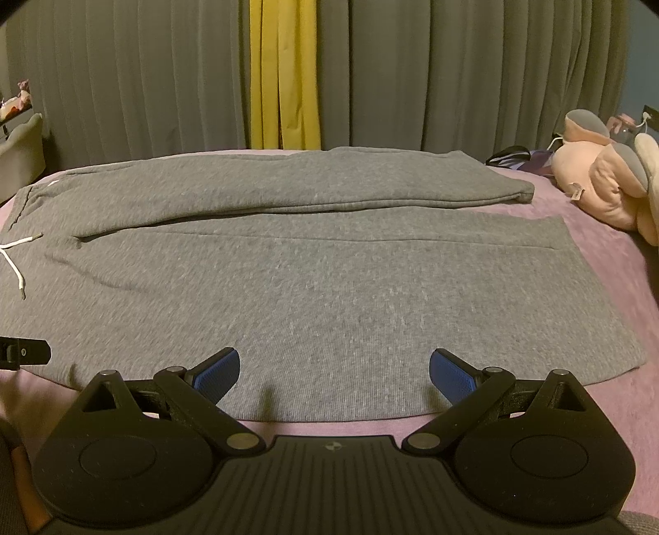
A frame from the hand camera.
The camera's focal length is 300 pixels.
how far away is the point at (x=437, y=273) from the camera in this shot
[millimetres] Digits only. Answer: 296
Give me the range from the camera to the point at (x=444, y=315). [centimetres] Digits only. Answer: 25.9
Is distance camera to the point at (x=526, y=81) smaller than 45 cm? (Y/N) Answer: N
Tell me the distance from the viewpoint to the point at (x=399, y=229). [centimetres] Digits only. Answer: 34.3
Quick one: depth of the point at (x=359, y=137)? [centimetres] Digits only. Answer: 116.9
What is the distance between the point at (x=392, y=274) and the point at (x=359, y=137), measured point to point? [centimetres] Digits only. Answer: 104.1
